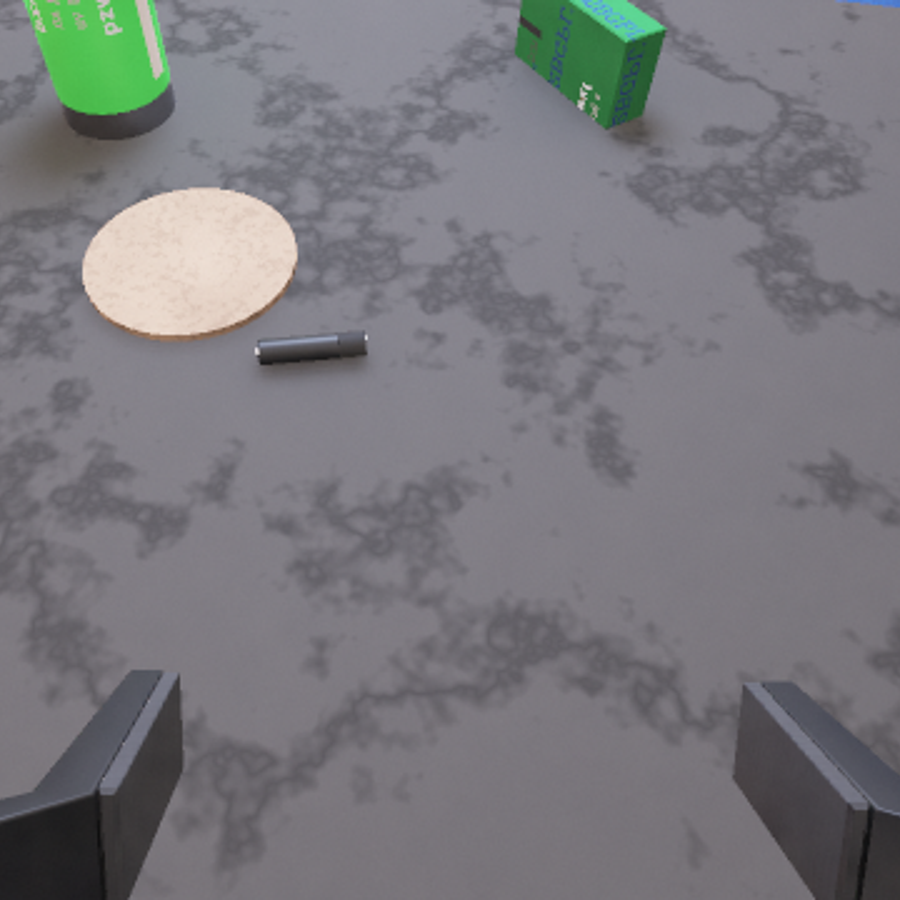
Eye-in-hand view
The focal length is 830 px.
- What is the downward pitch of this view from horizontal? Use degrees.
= 55
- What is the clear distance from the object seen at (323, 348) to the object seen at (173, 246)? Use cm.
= 1.7
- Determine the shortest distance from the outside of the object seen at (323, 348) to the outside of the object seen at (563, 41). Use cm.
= 19.2
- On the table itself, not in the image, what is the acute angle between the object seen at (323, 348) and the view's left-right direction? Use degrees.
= 9
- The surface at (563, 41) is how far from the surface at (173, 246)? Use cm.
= 23.0
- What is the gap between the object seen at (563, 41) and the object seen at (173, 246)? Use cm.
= 17.6
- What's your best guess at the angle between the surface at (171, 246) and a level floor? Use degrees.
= 0
